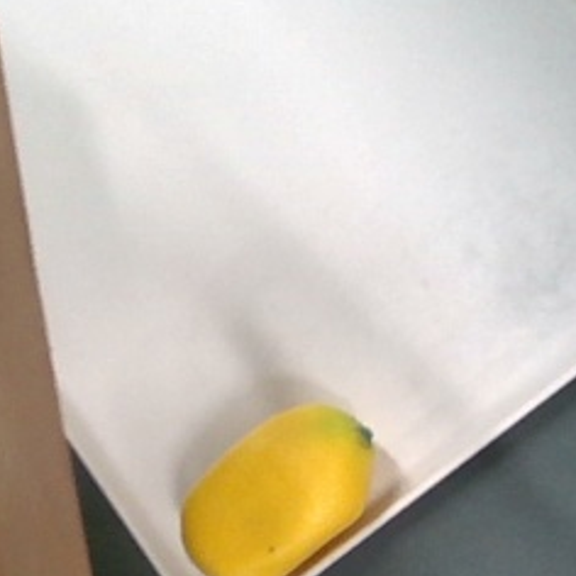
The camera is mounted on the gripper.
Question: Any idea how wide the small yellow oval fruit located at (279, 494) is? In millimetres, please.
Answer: 50 millimetres.

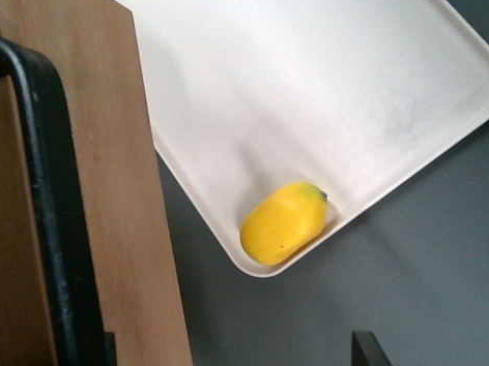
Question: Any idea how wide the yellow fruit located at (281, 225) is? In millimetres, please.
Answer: 49 millimetres.

